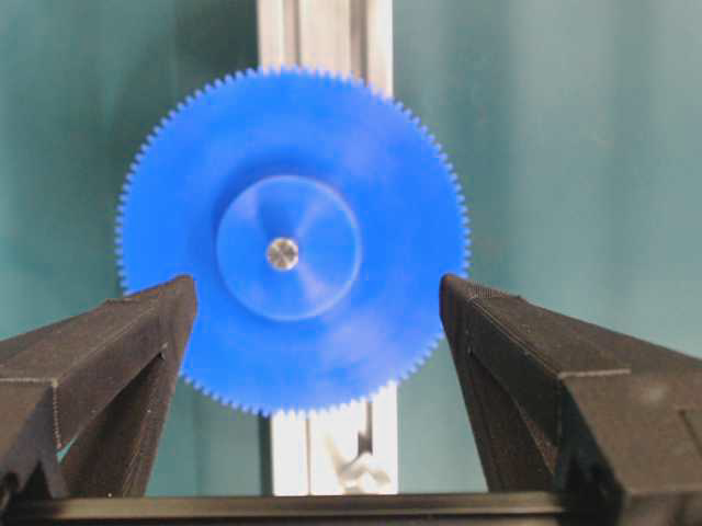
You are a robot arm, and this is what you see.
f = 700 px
the surface at (276, 420)–the large gear at (291, 236) distance:
4.2 in
the surface at (648, 272)–the surface at (302, 506) distance:
11.8 in
the surface at (290, 225)–the surface at (91, 215) distance:
4.7 in
the surface at (654, 44)–the surface at (434, 50) distance:
4.0 in
camera-nearest of the large gear at (291, 236) and the surface at (434, 50):
The large gear at (291, 236)
the surface at (302, 506) camera depth:
3.1 in
distance from camera to the surface at (654, 44):
12.7 in
farther target (the surface at (290, 225), the surface at (648, 272)):
The surface at (648, 272)
